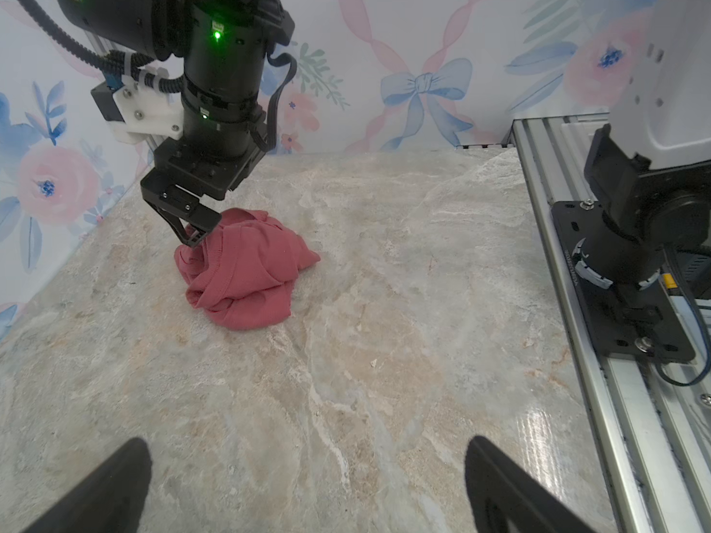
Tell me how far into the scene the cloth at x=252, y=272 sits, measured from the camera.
0.355 metres
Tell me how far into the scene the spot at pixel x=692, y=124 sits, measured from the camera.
0.251 metres
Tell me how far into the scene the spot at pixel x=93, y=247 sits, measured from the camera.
0.494 metres
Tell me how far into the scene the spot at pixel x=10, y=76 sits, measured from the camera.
0.411 metres
